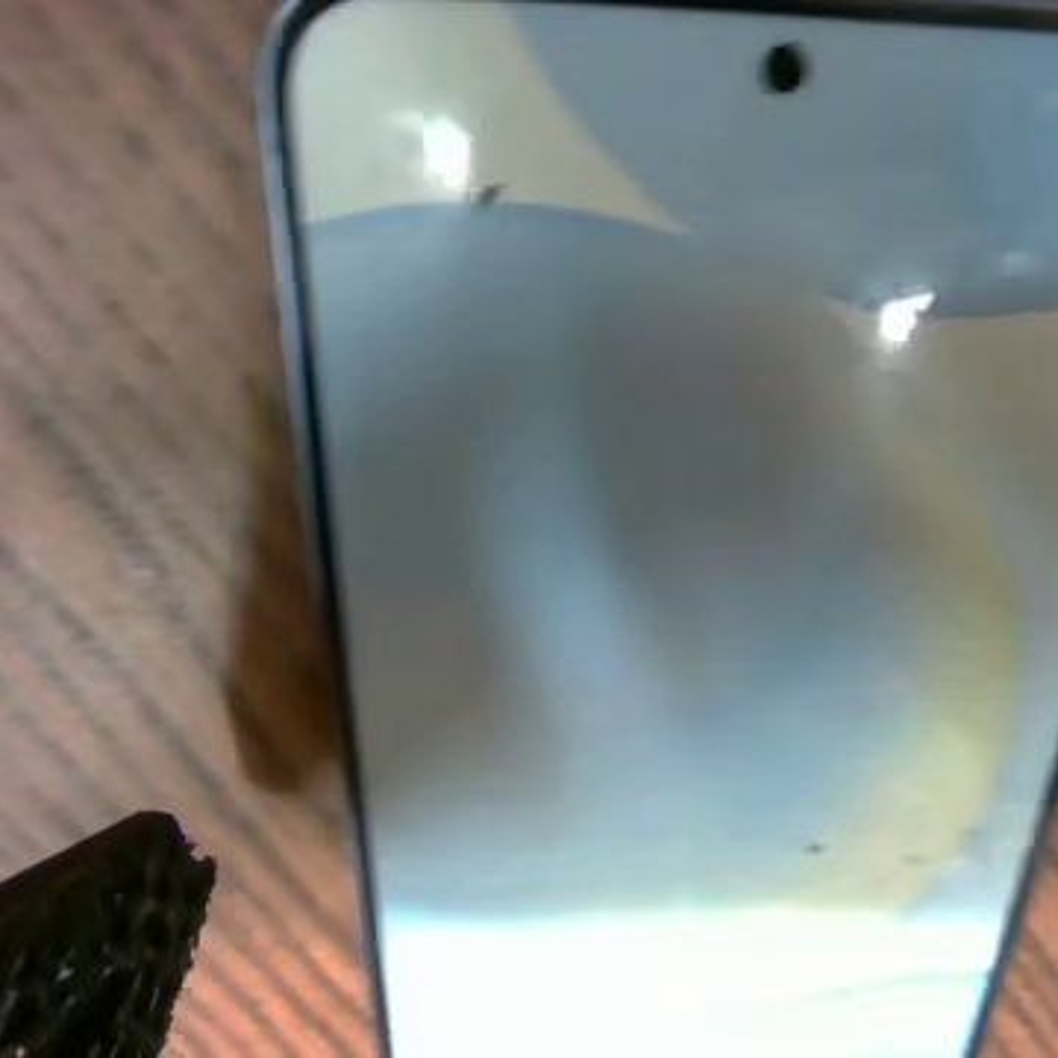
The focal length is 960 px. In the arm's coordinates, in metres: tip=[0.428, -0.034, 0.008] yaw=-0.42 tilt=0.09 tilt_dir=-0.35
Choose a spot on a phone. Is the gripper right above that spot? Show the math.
Phone: pixel (747, 501)
Spot straight below the gripper: (649, 844)
Offset right in the picture ≈ 0.008 m
Offset up in the picture ≈ 0.039 m
Picture right, in the arm's axes = (cos(yaw), sin(yaw)) = (cos(-0.42), sin(-0.42)) = (0.913, -0.408)
Picture up, in the arm's axes = (-sin(yaw), cos(yaw)) = (0.408, 0.913)
Move = offset right × picture right + offset up × picture up = 0.008 × (0.913, -0.408) + 0.039 × (0.408, 0.913) = (0.023, 0.032) m
Target = tip + move = (0.428, -0.034) + (0.023, 0.032) = (0.451, -0.002) m
Distance to move = √(0.023² + 0.032²) = 0.039 m
Lined up (within 0.02 m)? 0.039 ≥ 0.02, so no
